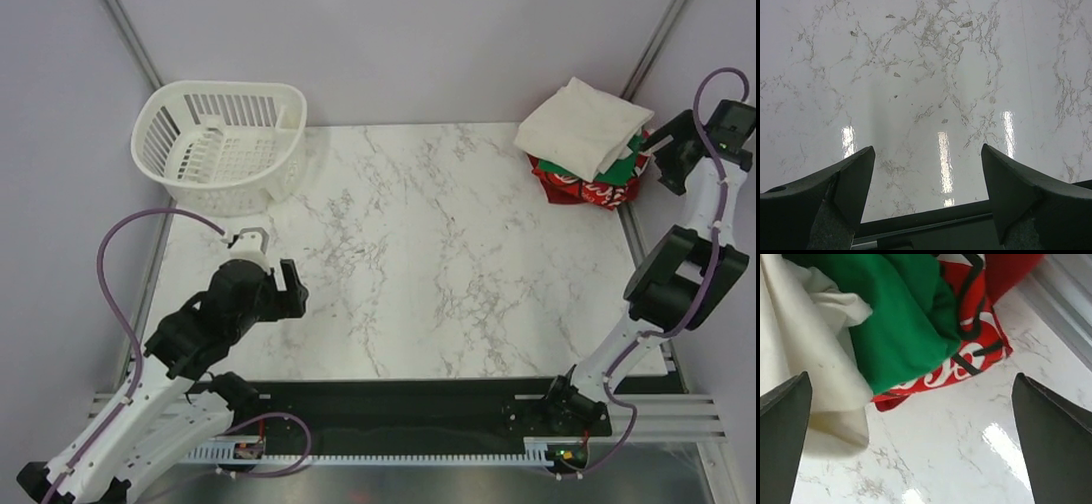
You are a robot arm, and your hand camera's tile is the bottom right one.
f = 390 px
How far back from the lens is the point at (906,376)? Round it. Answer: 0.23m or so.
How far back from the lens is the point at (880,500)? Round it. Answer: 0.42m or so.
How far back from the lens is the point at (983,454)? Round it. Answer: 0.36m or so.
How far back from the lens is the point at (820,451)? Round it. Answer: 0.24m or so.
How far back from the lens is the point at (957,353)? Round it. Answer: 0.25m or so.
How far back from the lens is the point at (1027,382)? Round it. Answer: 0.14m or so.
